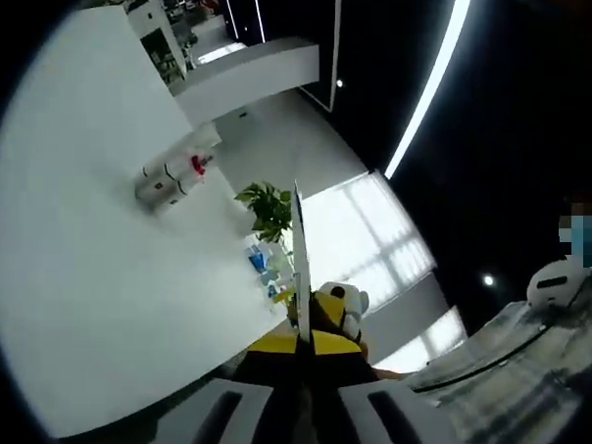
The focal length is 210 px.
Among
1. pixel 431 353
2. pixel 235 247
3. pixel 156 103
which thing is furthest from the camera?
pixel 431 353

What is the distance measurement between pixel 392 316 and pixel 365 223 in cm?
128.0

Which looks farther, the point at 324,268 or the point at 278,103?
the point at 278,103

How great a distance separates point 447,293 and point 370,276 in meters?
1.301

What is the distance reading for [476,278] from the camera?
6.464 feet

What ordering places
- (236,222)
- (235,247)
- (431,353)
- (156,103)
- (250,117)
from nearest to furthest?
(156,103)
(235,247)
(236,222)
(431,353)
(250,117)

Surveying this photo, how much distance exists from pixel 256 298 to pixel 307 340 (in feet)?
2.417

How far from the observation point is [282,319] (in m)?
1.018

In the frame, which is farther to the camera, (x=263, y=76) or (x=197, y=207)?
(x=263, y=76)

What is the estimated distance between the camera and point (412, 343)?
2.084m

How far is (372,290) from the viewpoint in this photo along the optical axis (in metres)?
2.372

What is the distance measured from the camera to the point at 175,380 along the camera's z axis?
0.170 m

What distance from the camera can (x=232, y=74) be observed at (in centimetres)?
205.3

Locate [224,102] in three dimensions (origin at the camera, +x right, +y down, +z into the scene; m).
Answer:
(-0.982, -1.653, 2.387)

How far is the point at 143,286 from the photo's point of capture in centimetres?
22.4

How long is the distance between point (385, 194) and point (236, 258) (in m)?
2.570

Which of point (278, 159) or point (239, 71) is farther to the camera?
point (278, 159)

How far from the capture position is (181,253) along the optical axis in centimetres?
39.0

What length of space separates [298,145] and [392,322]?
112.92 inches

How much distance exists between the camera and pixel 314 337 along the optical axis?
96 mm

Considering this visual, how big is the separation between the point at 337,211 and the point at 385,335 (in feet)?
5.817

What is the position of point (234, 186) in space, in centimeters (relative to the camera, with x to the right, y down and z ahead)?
(-88.1, -51.3, 286.7)

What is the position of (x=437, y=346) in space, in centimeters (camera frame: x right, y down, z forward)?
(200.9, 173.6, 202.4)
